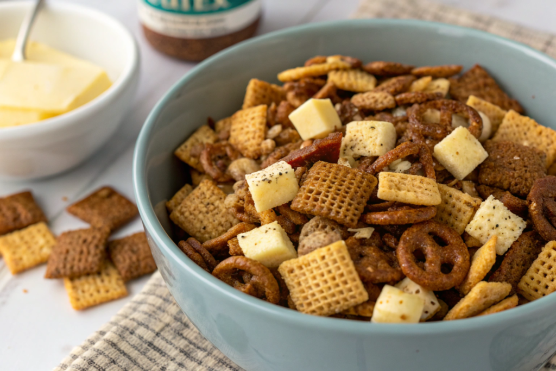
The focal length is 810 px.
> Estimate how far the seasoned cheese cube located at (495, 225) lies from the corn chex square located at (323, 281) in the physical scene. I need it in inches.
2.3
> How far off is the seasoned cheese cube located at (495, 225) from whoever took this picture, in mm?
248
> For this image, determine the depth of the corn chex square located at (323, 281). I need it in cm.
23.2
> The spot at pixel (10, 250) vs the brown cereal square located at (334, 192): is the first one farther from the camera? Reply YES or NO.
YES
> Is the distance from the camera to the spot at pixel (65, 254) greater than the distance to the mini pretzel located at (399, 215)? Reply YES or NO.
YES
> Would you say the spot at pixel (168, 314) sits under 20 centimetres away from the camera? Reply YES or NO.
NO
